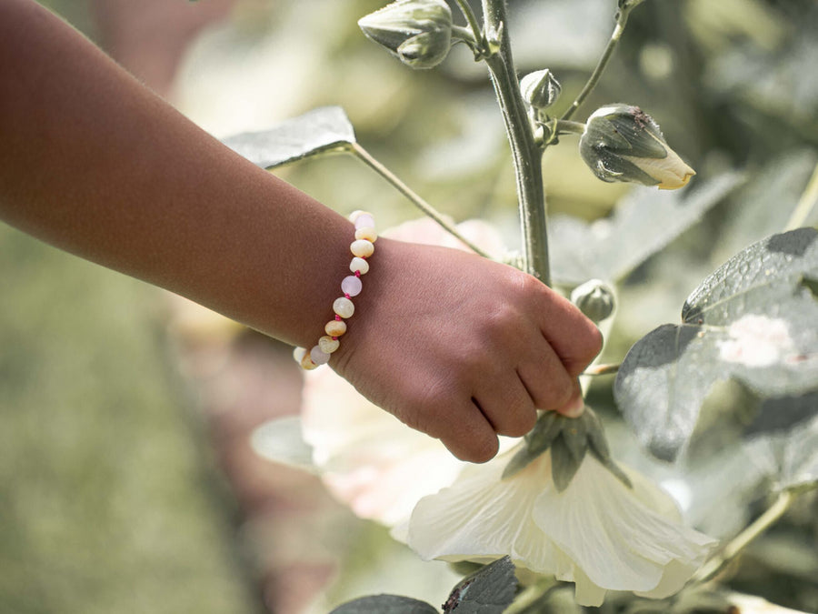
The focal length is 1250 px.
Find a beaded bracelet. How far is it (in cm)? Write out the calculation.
Location: (347, 289)
Edges: (311, 369), (373, 218)
Apparent span = √((373 − 311)² + (369 − 218)²) = 163 px
Actual span ≈ 4.8 cm
Depth = focal length × actual span / apparent span = 1250 × 4.8 / 163 = 36.8 cm
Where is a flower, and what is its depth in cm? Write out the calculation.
Location: (562, 527)
Edges: (414, 508), (709, 548)
Apparent span = √((709 − 414)² + (548 − 508)²) = 298 px
Actual span ≈ 8.6 cm
Depth = focal length × actual span / apparent span = 1250 × 8.6 / 298 = 36.1 cm
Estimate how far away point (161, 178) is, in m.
0.35
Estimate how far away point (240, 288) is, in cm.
36.1
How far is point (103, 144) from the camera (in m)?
0.34
